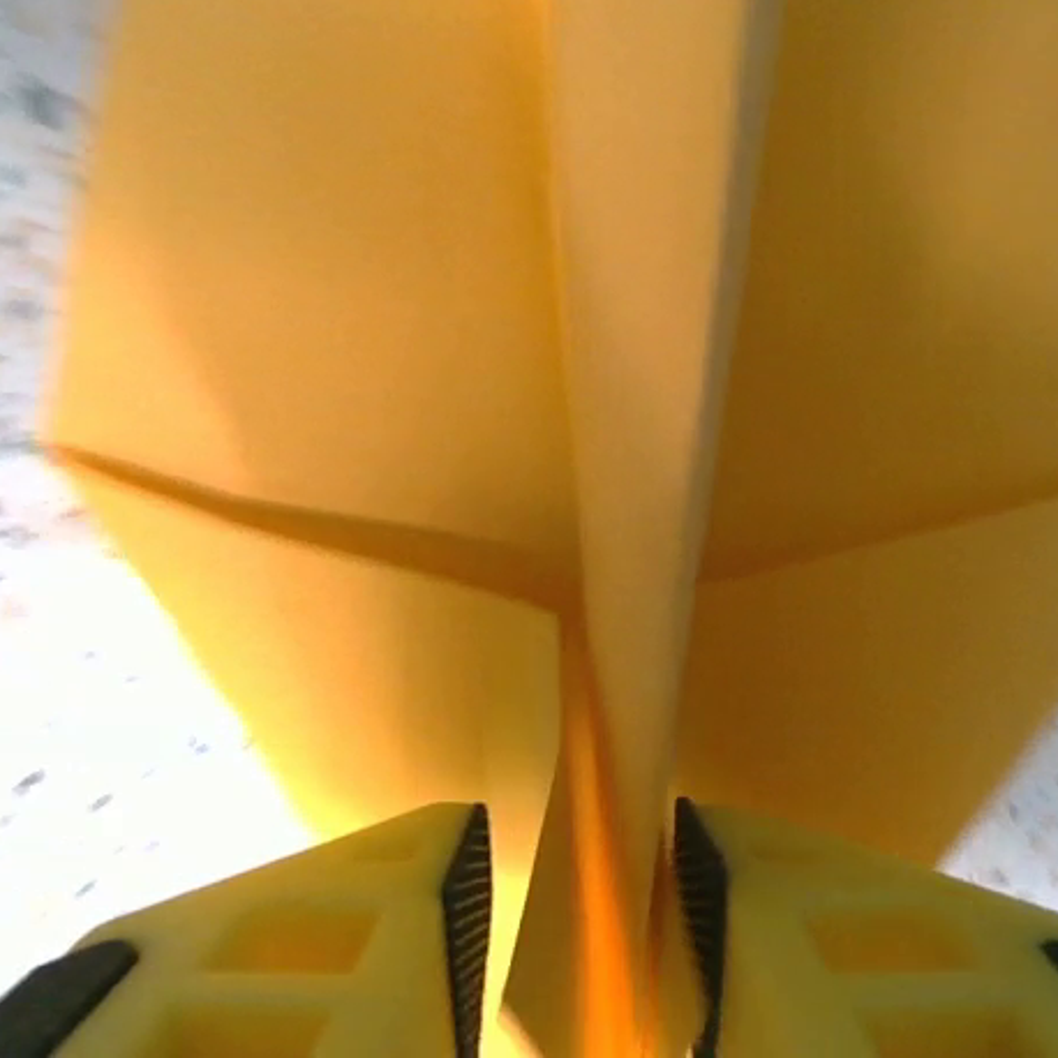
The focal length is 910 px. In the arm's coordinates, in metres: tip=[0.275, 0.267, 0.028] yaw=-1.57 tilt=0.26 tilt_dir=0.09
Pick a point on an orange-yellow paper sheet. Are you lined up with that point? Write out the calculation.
Orange-yellow paper sheet: pixel (629, 377)
Spot straight below the gripper: (583, 835)
Gap right in the image ≈ 0.006 m
Gap up in the image ≈ 0.047 m
Image right, in the arm's axes = (cos(yaw), sin(yaw)) = (cos(-1.57), sin(-1.57)) = (0.001, -1.000)
Image up, in the arm's axes = (-sin(yaw), cos(yaw)) = (1.000, 0.001)
Move = gap right × image right + gap up × image up = 0.006 × (0.001, -1.000) + 0.047 × (1.000, 0.001) = (0.047, -0.006) m
Goal = tip + move = (0.275, 0.267) + (0.047, -0.006) = (0.322, 0.261) m
Distance to move = √(0.047² + (-0.006)²) = 0.047 m
Lined up (within 0.02 m)? 0.047 ≥ 0.02, so no
